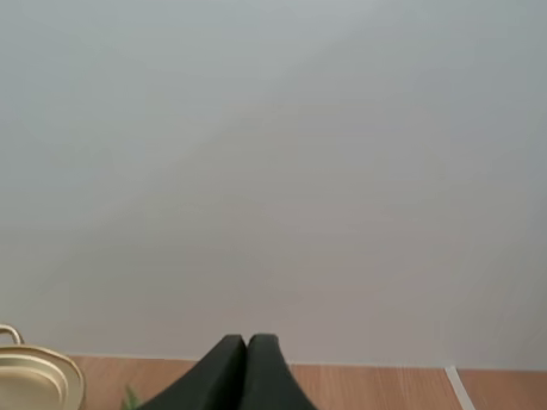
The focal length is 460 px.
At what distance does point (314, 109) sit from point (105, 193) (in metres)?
0.23

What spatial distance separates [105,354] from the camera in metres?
0.53

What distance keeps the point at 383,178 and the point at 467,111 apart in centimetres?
10.0

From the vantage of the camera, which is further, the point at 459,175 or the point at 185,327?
the point at 185,327

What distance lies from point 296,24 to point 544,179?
0.28 meters

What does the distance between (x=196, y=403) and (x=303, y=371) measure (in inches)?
17.53

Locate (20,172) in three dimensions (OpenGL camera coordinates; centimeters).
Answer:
(-25.6, 3.3, -48.4)

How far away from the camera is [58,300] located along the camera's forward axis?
515 mm

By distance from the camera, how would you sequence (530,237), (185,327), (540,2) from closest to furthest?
(540,2), (530,237), (185,327)

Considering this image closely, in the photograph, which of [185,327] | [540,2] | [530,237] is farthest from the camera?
[185,327]

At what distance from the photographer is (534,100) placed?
42.1 cm

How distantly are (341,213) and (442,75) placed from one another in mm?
161

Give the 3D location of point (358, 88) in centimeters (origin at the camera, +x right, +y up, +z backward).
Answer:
(7.9, 10.8, -43.3)

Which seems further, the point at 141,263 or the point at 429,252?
the point at 141,263

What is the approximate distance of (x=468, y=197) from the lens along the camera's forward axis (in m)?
0.45

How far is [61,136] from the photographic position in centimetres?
47.1

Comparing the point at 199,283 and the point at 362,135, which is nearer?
the point at 362,135

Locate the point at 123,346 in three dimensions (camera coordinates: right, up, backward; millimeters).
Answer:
(-169, -160, -521)

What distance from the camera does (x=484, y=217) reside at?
45.1 cm

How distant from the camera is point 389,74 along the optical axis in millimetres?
428

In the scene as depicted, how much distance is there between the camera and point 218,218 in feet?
1.56

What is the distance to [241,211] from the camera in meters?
0.47

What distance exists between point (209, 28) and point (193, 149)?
11.3cm
